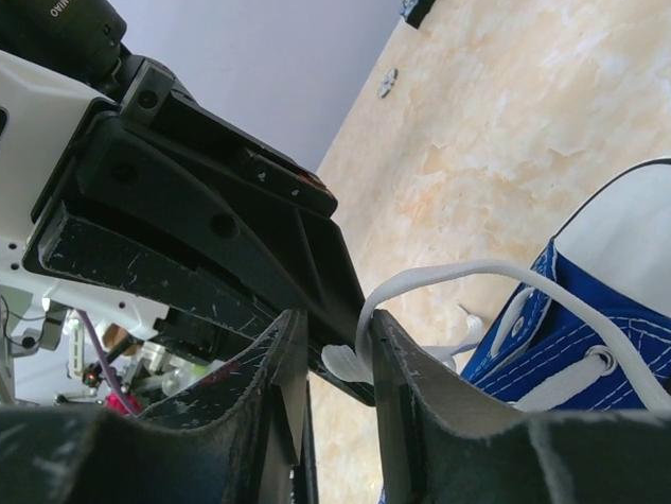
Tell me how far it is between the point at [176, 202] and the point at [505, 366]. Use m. 0.12 m.
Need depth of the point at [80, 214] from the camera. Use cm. 14 cm.
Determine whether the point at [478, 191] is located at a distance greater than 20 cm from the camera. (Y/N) Y.
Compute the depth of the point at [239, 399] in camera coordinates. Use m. 0.08 m.
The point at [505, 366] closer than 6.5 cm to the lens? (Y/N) N.
